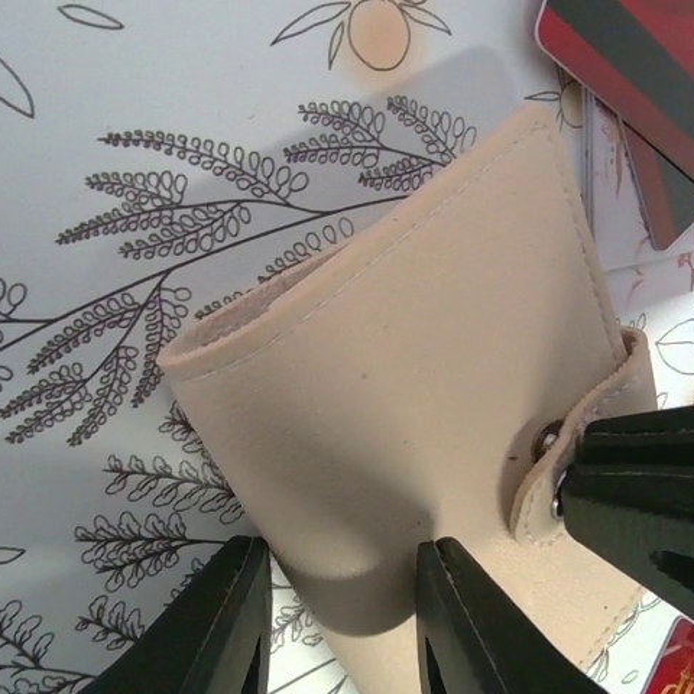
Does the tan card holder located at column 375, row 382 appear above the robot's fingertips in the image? yes
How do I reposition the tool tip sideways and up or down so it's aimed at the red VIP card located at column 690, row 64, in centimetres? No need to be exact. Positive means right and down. [7, -7]
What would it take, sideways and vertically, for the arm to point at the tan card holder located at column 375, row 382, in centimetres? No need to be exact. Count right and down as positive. [0, -3]
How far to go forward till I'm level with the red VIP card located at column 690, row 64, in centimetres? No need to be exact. 7
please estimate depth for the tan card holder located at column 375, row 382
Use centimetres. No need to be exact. 9
